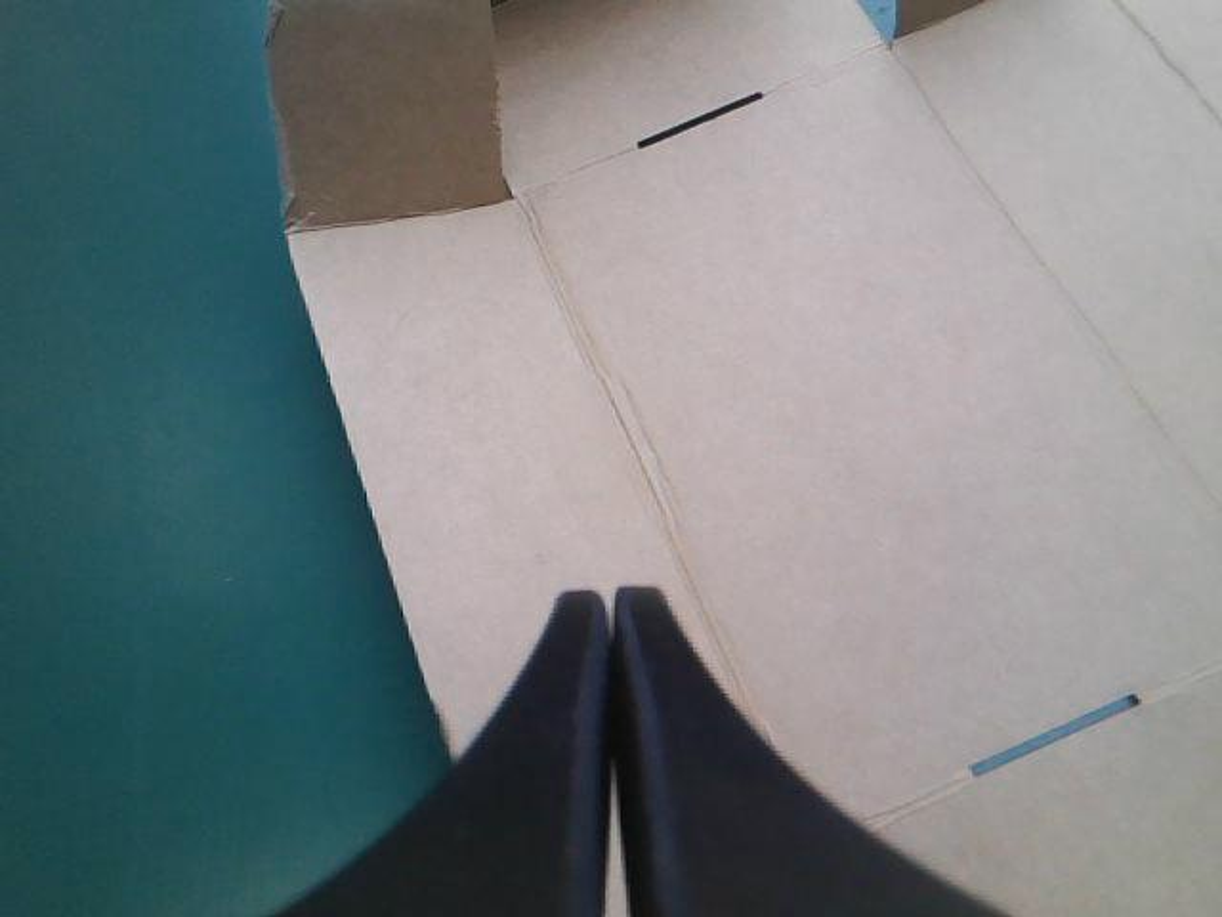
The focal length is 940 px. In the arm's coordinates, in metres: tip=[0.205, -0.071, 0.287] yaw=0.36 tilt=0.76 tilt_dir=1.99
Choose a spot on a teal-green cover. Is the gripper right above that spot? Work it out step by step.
Teal-green cover: pixel (218, 721)
Spot straight below the gripper: (657, 754)
Gap right in the image ≈ -0.158 m
Gap up in the image ≈ 0.018 m
Image right, in the arm's axes = (cos(yaw), sin(yaw)) = (cos(0.36), sin(0.36)) = (0.936, 0.352)
Image up, in the arm's axes = (-sin(yaw), cos(yaw)) = (-0.352, 0.936)
Move = gap right · image right + gap up · image up = -0.158 · (0.936, 0.352) + 0.018 · (-0.352, 0.936) = (-0.154, -0.039) m
New position = tip + move = (0.205, -0.071) + (-0.154, -0.039) = (0.051, -0.110) m
Distance to move = √((-0.154)² + (-0.039)²) = 0.159 m
Lined up (within 0.02 m)? 0.159 ≥ 0.02, so no
